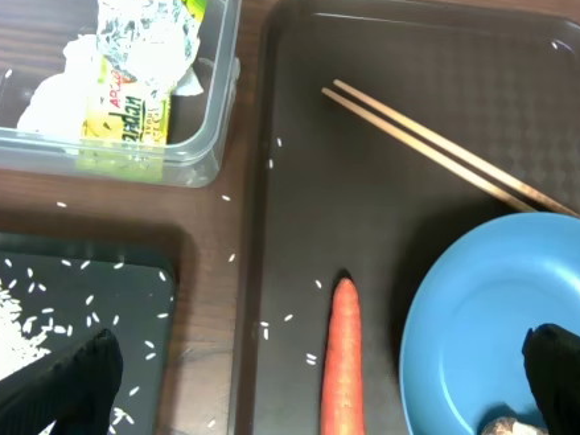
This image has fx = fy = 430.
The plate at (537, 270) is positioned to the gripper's right.
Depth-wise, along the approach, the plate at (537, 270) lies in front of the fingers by 0.187 m.
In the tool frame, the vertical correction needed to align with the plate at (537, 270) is 0.113 m down.
